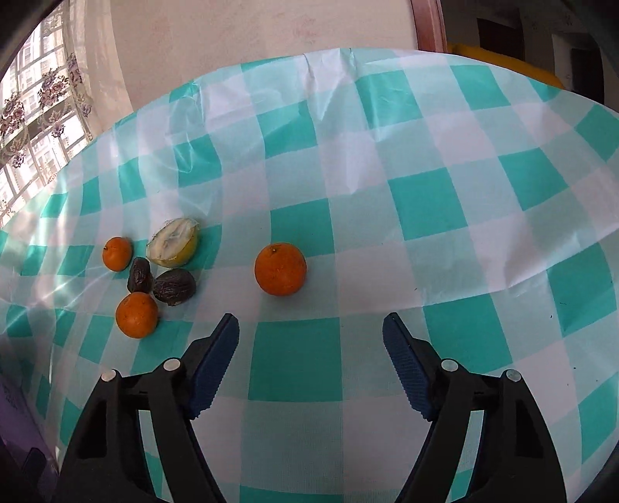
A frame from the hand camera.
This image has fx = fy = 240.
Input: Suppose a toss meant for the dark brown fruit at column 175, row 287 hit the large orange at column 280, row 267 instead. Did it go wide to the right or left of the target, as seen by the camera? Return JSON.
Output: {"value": "right"}
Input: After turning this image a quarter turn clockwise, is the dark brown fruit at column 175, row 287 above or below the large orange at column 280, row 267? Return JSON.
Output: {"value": "above"}
